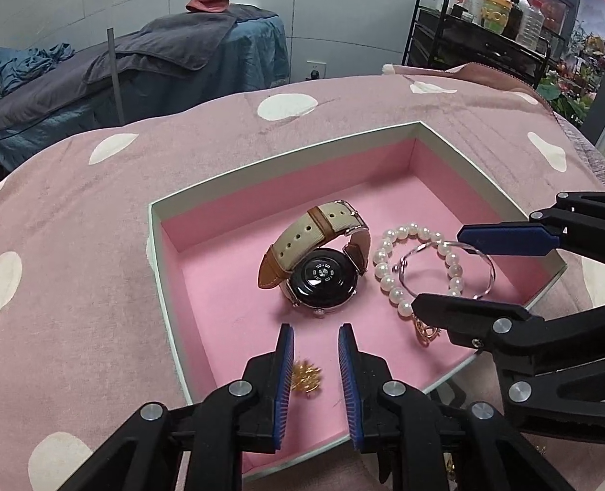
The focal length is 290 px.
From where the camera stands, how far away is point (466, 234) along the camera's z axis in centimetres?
14.3

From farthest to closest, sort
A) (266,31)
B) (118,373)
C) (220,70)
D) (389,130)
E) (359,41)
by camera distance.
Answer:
(359,41) → (266,31) → (220,70) → (389,130) → (118,373)

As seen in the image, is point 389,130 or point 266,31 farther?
point 266,31

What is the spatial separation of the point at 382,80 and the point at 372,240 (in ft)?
0.95

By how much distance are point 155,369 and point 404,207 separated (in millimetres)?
195

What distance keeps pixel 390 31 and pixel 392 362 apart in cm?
127.2

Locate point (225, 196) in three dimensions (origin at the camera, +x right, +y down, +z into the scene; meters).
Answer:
(-0.047, -0.030, 0.173)

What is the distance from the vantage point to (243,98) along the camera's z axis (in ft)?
1.08

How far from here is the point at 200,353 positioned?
0.447 feet

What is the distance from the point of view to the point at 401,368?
13.8 cm

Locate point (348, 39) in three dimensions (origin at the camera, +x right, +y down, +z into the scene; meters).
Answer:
(0.180, -0.868, 1.001)

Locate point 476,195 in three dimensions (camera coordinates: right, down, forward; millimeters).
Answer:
(115, -34, 169)

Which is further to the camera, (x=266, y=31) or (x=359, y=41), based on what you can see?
(x=359, y=41)

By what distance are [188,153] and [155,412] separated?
23.4cm

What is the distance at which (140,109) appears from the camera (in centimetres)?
60.4

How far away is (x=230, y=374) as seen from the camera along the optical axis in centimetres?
14.0

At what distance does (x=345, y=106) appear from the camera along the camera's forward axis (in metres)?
0.30

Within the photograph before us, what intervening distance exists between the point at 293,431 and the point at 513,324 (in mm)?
109

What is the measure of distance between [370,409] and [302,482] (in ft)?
0.25

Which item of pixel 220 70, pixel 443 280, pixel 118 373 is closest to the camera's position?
pixel 118 373

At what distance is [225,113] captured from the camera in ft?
0.98

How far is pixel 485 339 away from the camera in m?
0.09

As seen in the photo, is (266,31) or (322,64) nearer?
(266,31)
